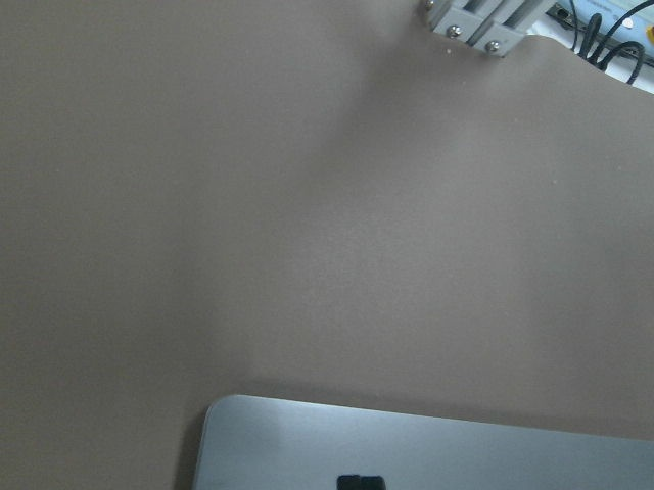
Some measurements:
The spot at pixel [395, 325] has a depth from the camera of 9.7 in.
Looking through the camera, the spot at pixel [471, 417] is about 9.6 in away.
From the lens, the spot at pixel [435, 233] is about 10.8 in away.
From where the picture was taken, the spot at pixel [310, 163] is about 10.2 in away.
